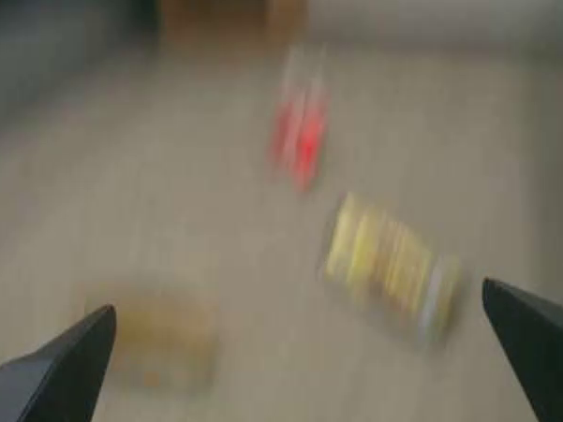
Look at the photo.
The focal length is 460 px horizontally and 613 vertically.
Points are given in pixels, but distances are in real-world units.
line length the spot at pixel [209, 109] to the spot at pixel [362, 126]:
31.7 cm.
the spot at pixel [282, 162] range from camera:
80.2 cm.
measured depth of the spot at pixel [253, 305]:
56.4 cm.
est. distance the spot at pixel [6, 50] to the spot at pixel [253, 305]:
85.8 cm.
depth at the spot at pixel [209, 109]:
96.9 cm.
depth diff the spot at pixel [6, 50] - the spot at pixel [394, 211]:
37.0 cm.
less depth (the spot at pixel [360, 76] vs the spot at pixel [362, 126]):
The spot at pixel [362, 126].
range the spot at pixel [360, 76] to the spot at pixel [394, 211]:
41.9 cm.
